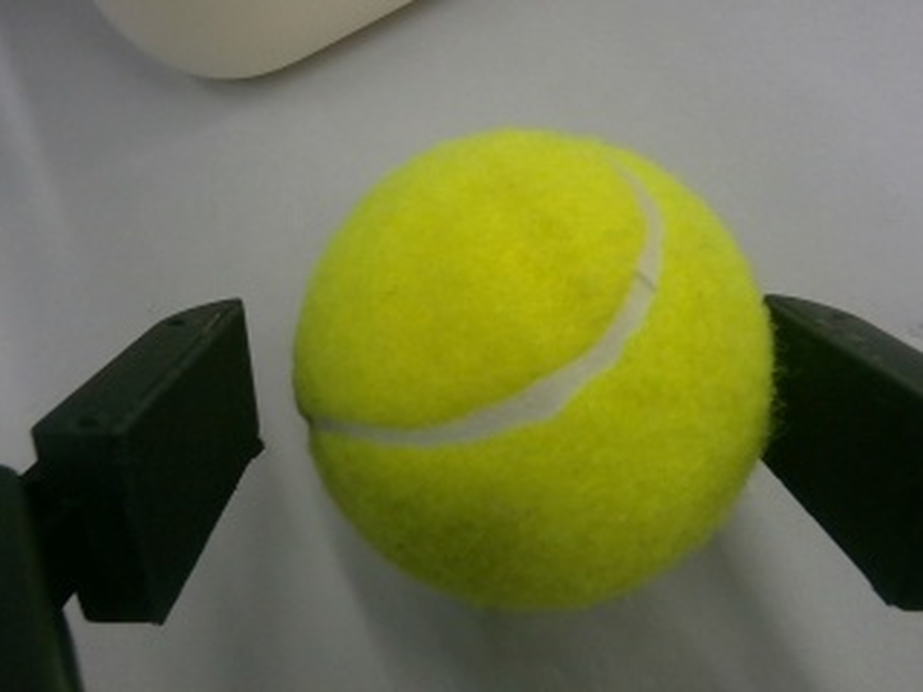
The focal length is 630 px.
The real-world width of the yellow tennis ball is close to 2.4 inches.
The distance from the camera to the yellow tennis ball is 2.6 inches.
